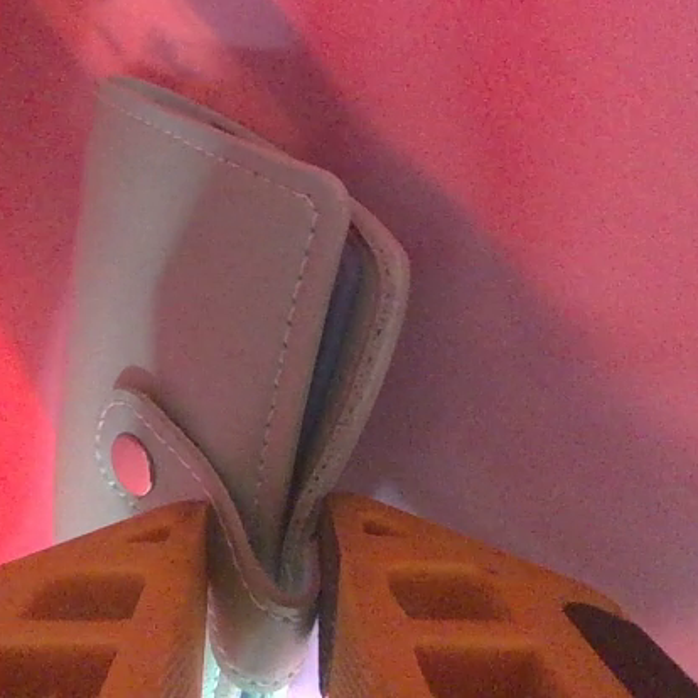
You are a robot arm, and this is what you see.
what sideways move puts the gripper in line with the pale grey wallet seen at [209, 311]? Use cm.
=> 0.8 cm left
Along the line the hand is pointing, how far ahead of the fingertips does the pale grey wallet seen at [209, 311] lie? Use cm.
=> 0.8 cm
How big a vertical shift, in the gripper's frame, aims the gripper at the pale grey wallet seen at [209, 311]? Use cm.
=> 3.1 cm up
